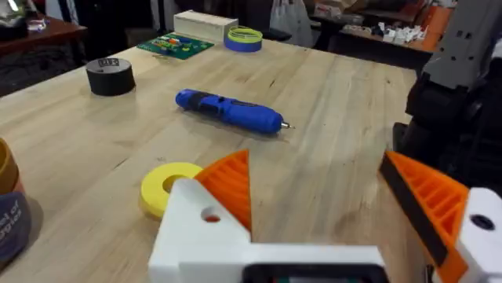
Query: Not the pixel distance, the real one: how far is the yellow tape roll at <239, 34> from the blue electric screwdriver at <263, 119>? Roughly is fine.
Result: roughly 51 centimetres
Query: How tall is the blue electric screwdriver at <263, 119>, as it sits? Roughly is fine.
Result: Its top is 4 centimetres up.
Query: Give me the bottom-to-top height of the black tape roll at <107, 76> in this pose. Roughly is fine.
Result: It stands 5 centimetres high.
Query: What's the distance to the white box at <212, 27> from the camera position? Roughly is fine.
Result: Its depth is about 90 centimetres.
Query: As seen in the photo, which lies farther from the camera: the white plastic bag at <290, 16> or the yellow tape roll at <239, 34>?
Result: The white plastic bag is farther.
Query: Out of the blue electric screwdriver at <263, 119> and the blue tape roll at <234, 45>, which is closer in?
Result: Going with the blue electric screwdriver.
